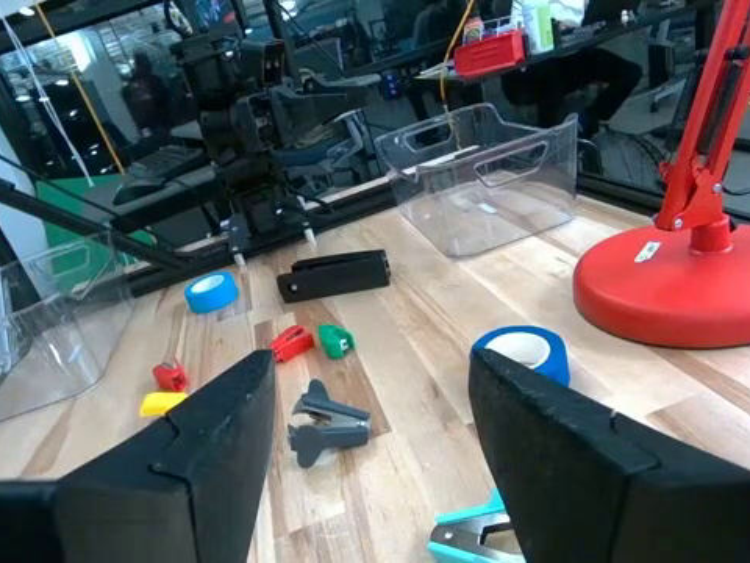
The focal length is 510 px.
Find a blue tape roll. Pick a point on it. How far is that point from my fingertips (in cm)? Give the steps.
Where the fingertips would meet: pixel (379, 367), depth ≈ 10.9 cm
Blue tape roll: pixel (213, 291), depth ≈ 61.1 cm
Ahead = object depth - fingertip depth = 61.1 - 10.9 = 50.2 cm
Right of the fingertips ≈ -15.2 cm
Down from the fingertips ≈ -0.6 cm
Straight-line distance = sqrt(ahead^2 + right^2 + down^2) = sqrt(50.2^2 + (-15.2)^2 + (-0.6)^2) = 52.5 cm
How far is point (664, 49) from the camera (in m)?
3.17
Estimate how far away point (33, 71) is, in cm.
326.2
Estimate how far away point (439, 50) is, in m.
3.06
